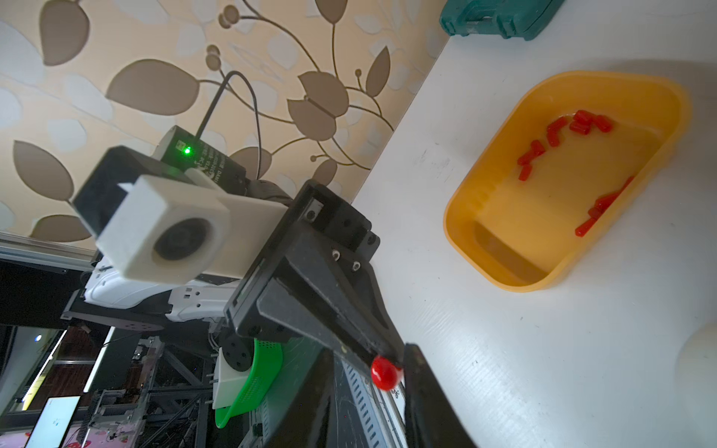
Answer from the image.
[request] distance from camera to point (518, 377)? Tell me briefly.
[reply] Relative to the camera, point (518, 377) sits at a depth of 0.302 m.
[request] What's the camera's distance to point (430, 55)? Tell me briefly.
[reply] The distance from the camera to point (430, 55) is 0.671 m.
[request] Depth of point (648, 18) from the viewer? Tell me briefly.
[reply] The z-distance from the camera to point (648, 18) is 0.305 m.
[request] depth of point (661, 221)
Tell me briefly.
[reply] Measured from the camera, point (661, 221) is 0.249 m away.
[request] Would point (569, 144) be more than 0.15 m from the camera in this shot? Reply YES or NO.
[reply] YES
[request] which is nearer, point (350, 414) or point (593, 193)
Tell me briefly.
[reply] Between point (350, 414) and point (593, 193), the one more in the foreground is point (593, 193).
